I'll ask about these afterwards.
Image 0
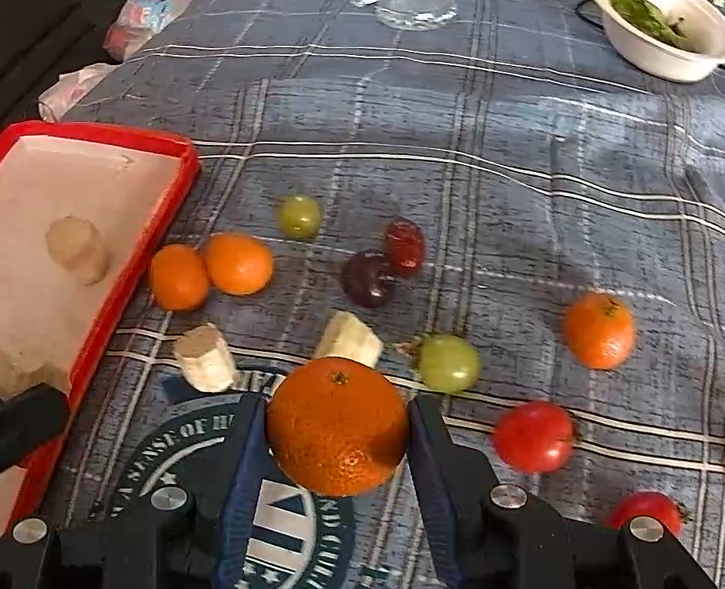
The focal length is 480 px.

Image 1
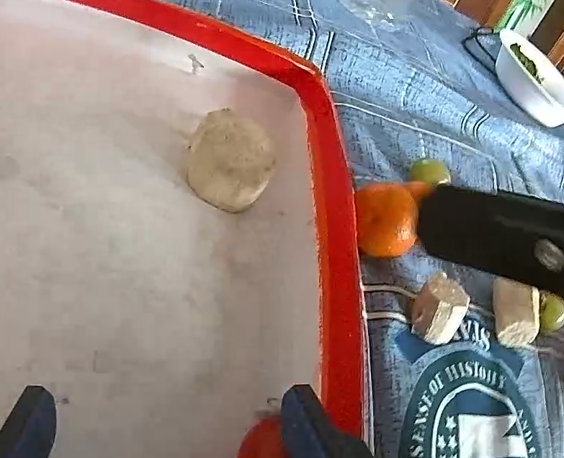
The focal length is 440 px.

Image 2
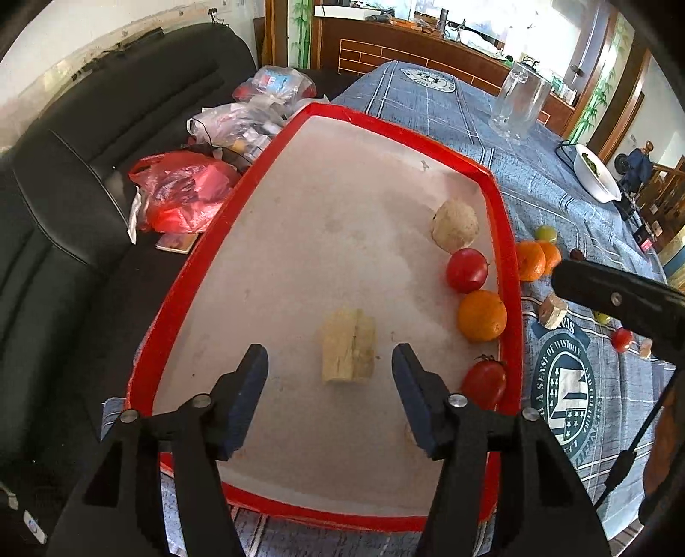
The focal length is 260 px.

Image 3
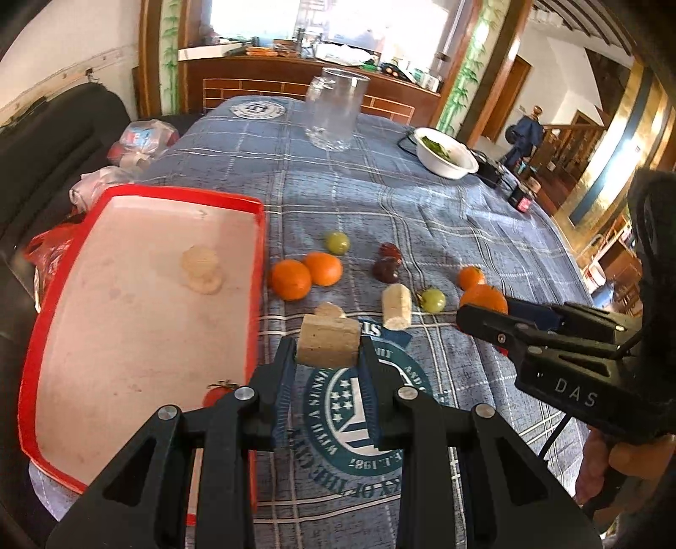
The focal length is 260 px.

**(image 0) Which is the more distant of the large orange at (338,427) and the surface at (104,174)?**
The surface at (104,174)

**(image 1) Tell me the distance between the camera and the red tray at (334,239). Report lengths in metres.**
0.188 meters

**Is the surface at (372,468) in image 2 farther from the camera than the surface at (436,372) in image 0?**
No

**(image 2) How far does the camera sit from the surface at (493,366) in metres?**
0.129 meters

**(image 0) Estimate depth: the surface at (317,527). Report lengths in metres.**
0.189 meters

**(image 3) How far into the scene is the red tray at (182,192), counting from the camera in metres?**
0.246 meters

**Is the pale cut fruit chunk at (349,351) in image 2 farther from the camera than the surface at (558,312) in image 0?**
No

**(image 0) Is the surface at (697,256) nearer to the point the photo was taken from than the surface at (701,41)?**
Yes

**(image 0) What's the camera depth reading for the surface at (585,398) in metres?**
0.207 meters

